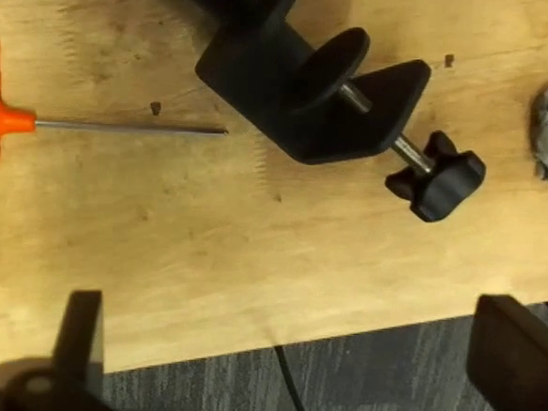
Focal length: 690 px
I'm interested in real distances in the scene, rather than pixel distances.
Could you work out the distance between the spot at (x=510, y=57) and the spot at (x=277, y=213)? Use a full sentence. In the real scene, the spot at (x=510, y=57) and the spot at (x=277, y=213) are separated by 13.1 centimeters, point to point.
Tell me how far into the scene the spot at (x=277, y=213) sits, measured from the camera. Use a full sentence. The camera is separated from the spot at (x=277, y=213) by 35.6 centimeters.
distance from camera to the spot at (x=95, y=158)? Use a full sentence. The distance between the lens and the spot at (x=95, y=158) is 32.0 centimeters.
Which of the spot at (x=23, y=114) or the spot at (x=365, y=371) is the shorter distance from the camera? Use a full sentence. In this photo, of the spot at (x=23, y=114) and the spot at (x=365, y=371), the one closer to the camera is the spot at (x=23, y=114).
